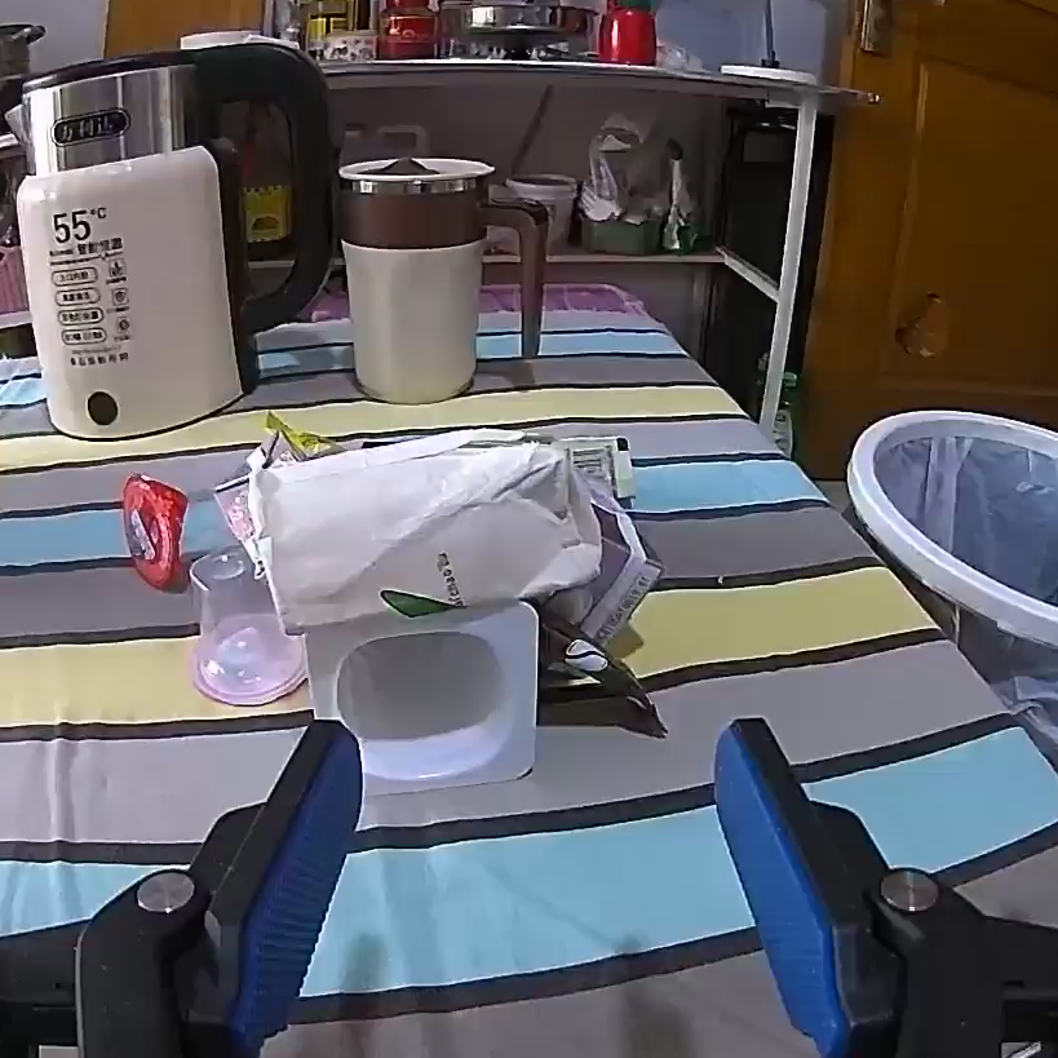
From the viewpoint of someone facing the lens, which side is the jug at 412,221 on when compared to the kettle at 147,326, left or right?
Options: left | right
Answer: left
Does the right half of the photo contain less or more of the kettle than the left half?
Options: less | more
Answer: less
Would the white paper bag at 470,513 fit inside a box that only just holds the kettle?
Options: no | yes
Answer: yes
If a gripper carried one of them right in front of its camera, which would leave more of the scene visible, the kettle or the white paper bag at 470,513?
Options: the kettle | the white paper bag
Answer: the white paper bag
